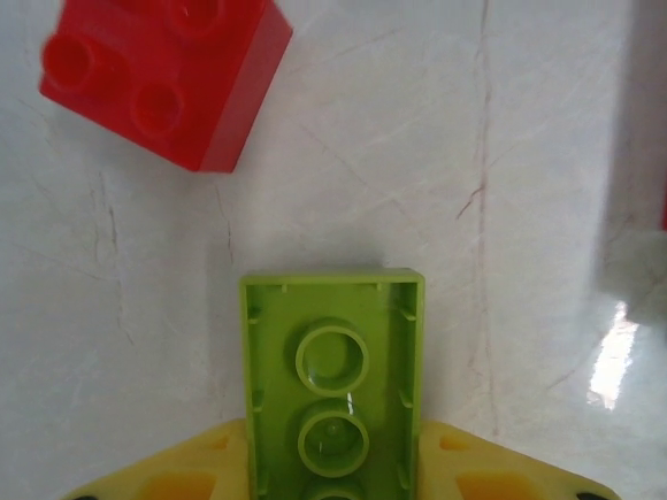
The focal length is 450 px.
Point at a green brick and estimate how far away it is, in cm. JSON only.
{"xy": [334, 339], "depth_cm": 8.2}
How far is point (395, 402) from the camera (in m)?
0.08
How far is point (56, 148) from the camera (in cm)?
9.9
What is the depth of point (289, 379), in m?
0.08
